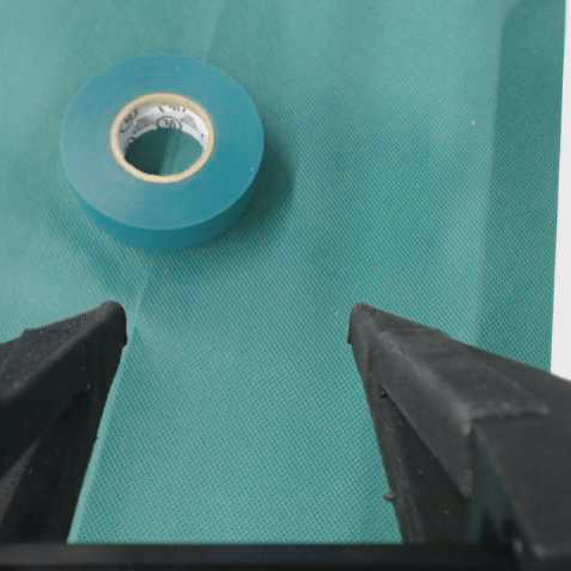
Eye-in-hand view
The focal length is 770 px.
Measure the width of the teal tape at pixel (154, 211) from the image. Use inches.
=> Around 2.8 inches.
the depth at the teal tape at pixel (154, 211)? Use inches.
=> Around 10.4 inches.
